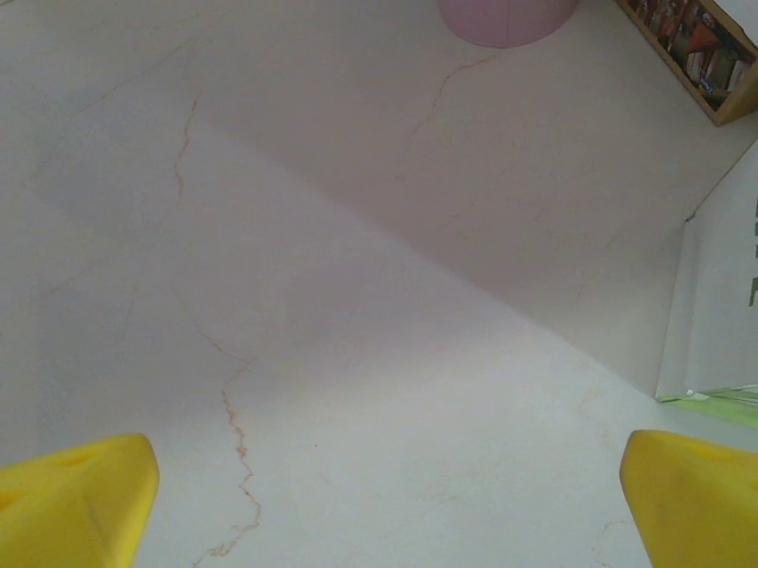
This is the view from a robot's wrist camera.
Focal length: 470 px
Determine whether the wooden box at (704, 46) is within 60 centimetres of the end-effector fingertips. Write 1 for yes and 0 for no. 1
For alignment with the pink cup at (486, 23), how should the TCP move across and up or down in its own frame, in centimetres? 7.0 centimetres right and 9.6 centimetres up
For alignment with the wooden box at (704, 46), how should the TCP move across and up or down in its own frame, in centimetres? 18.6 centimetres right and 8.0 centimetres up
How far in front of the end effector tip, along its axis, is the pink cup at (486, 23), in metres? 0.300 metres
